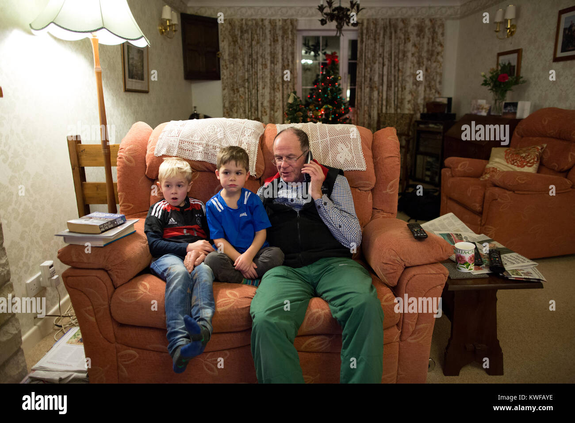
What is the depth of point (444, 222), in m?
2.09
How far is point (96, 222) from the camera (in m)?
1.50
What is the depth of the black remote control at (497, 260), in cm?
161.9
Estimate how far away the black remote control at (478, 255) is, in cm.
167.4
